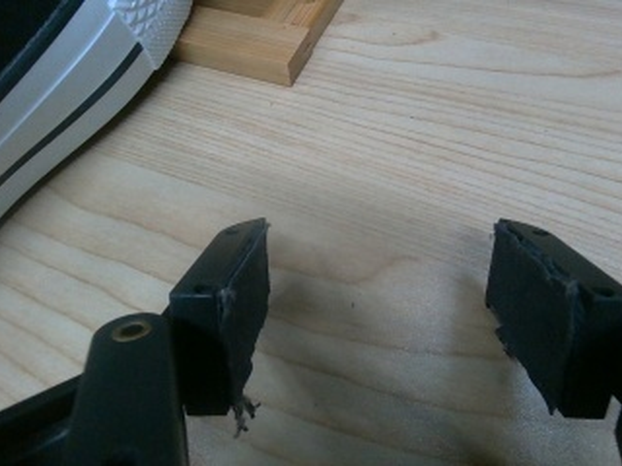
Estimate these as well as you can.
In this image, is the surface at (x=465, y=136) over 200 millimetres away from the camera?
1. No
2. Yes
1
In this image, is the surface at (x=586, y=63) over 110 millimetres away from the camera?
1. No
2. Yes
2
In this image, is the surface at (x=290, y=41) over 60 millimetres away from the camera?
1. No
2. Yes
2
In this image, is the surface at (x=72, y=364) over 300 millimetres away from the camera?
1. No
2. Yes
1
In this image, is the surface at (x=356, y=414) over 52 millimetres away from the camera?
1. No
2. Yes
2
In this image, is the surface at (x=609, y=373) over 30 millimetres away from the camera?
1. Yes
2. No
1
